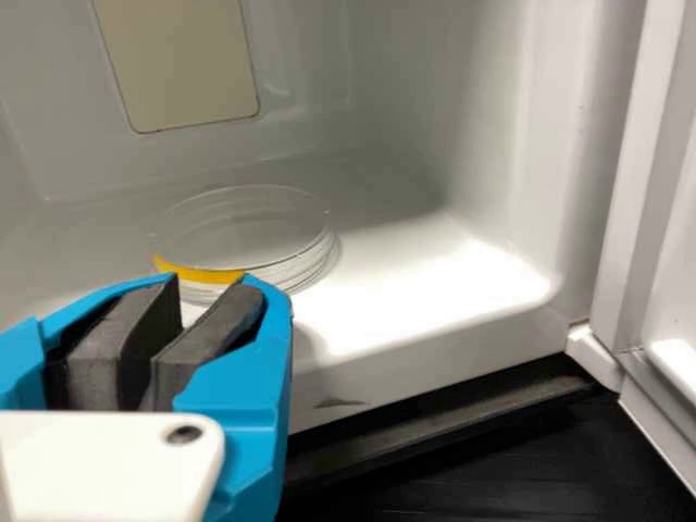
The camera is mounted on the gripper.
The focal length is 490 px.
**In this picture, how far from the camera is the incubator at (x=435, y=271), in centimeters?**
about 22.0 cm

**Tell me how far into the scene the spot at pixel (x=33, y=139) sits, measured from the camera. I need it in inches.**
about 13.3 in

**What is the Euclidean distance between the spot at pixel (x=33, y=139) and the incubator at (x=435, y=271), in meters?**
about 0.294 m

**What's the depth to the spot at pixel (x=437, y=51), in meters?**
about 0.251 m

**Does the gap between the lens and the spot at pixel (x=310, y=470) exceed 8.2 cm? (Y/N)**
Y

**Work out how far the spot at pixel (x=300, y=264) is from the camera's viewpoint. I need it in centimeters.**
about 22.8 cm

